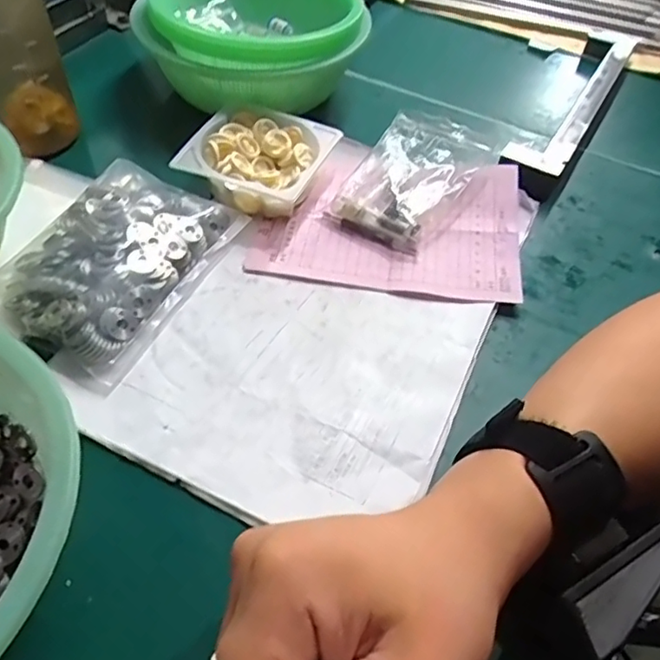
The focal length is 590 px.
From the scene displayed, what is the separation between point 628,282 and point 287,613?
1.087ft

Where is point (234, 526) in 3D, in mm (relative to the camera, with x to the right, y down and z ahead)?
(-45, 92, 275)

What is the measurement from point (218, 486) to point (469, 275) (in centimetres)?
20.8

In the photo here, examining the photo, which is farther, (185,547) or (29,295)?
(29,295)

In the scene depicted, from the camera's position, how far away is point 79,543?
10.52 inches

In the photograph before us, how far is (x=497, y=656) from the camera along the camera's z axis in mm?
245

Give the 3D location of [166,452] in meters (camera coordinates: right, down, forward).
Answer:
(-0.082, 0.061, 0.294)

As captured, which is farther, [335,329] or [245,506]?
[335,329]

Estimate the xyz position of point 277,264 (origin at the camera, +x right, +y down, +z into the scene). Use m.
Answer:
(-0.034, -0.042, 0.382)

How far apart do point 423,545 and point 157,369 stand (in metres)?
0.188

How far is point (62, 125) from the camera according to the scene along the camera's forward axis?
0.445 m

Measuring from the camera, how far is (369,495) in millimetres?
287

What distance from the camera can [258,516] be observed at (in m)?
0.276

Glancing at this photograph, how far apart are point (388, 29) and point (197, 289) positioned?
496 millimetres

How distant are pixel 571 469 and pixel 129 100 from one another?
45.6 cm

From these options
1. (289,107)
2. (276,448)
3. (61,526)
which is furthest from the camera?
(289,107)

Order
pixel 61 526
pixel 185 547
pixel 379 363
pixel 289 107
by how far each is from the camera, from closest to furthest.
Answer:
pixel 61 526 → pixel 185 547 → pixel 379 363 → pixel 289 107

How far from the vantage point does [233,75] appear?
0.434 meters

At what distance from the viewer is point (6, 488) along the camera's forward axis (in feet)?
0.889

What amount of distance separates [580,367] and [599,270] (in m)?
0.148

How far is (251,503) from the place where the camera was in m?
0.280

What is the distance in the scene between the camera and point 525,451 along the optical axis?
0.781ft

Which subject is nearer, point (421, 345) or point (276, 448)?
point (276, 448)
